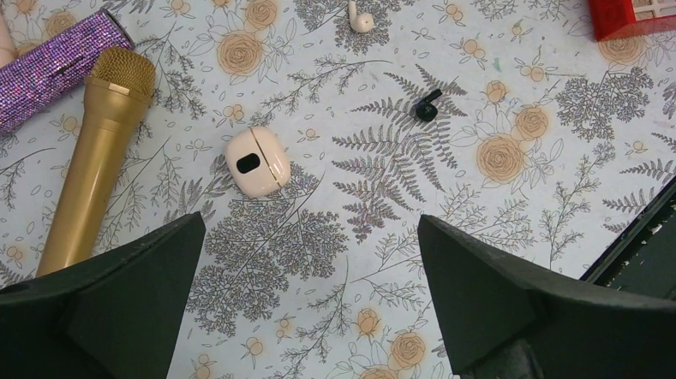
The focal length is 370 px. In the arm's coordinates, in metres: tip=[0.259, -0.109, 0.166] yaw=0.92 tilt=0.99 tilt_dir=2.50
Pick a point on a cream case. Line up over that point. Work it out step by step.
Cream case: at (258, 162)
Going straight down, the gripper lands at: (315, 222)
Error right in the picture ≈ -0.044 m
Error up in the picture ≈ 0.046 m
Picture right, in the arm's axes = (cos(yaw), sin(yaw)) = (cos(0.92), sin(0.92)) = (0.606, 0.796)
Picture up, in the arm's axes = (-sin(yaw), cos(yaw)) = (-0.796, 0.606)
Move = error right × picture right + error up × picture up = -0.044 × (0.606, 0.796) + 0.046 × (-0.796, 0.606) = (-0.063, -0.007) m
Target = tip + move = (0.259, -0.109) + (-0.063, -0.007) = (0.196, -0.116) m
Length of the move = √((-0.063)² + (-0.007)²) = 0.063 m
Lined up already (within 0.02 m)? 0.063 ≥ 0.02, so no
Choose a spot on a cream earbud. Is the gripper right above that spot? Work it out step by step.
Cream earbud: at (361, 20)
Going straight down, the gripper lands at: (315, 222)
Error right in the picture ≈ 0.038 m
Error up in the picture ≈ 0.166 m
Picture right, in the arm's axes = (cos(yaw), sin(yaw)) = (cos(0.92), sin(0.92)) = (0.606, 0.796)
Picture up, in the arm's axes = (-sin(yaw), cos(yaw)) = (-0.796, 0.606)
Move = error right × picture right + error up × picture up = 0.038 × (0.606, 0.796) + 0.166 × (-0.796, 0.606) = (-0.109, 0.131) m
Target = tip + move = (0.259, -0.109) + (-0.109, 0.131) = (0.150, 0.022) m
Length of the move = √((-0.109)² + 0.131²) = 0.170 m
Lined up (within 0.02 m)? 0.170 ≥ 0.02, so no
